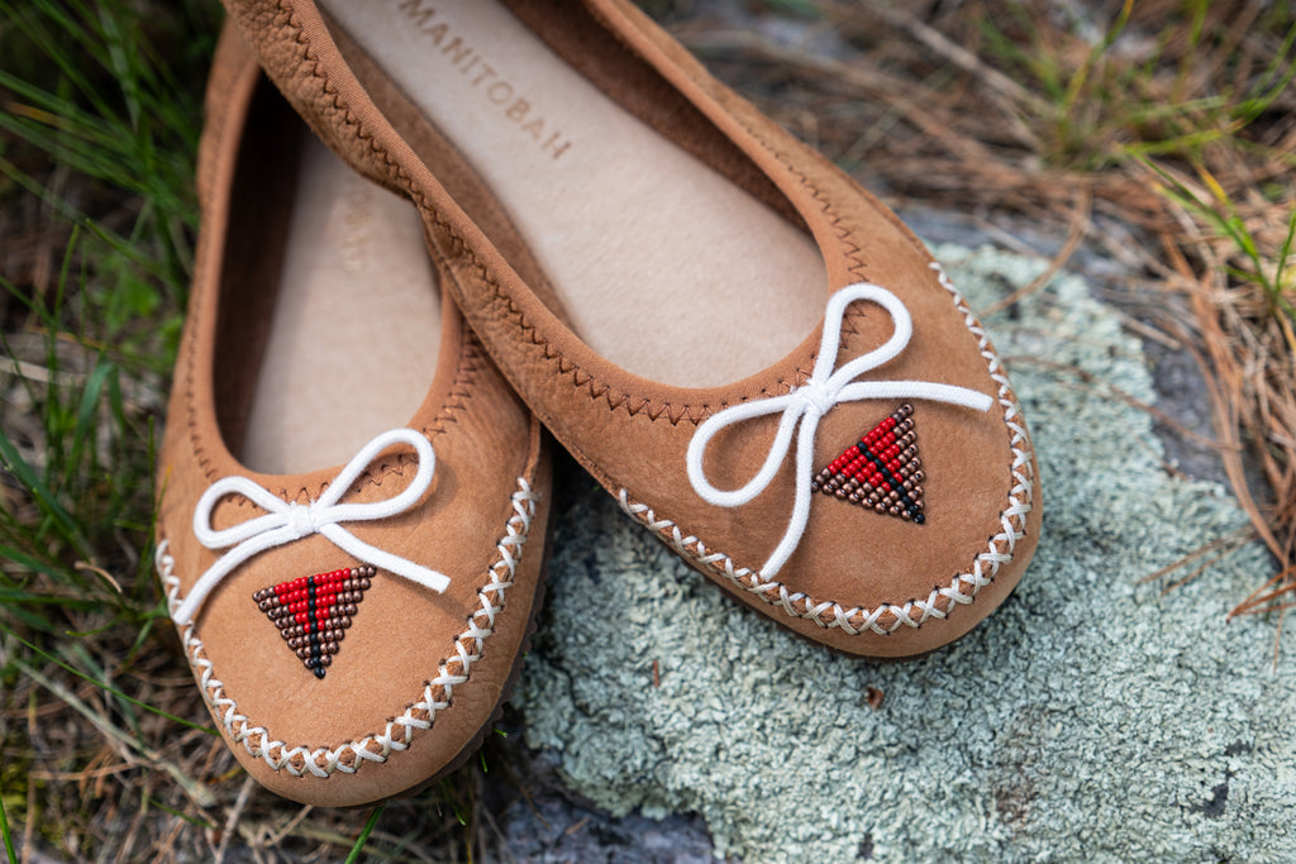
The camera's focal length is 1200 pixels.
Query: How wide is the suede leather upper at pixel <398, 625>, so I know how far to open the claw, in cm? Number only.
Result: 8.9
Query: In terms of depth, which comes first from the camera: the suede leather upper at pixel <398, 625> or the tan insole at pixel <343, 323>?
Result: suede leather upper
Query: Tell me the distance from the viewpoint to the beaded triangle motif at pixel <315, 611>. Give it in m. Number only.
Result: 0.264
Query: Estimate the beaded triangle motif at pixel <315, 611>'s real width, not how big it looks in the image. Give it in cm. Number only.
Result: 2.5
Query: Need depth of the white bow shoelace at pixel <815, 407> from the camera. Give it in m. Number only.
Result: 0.258
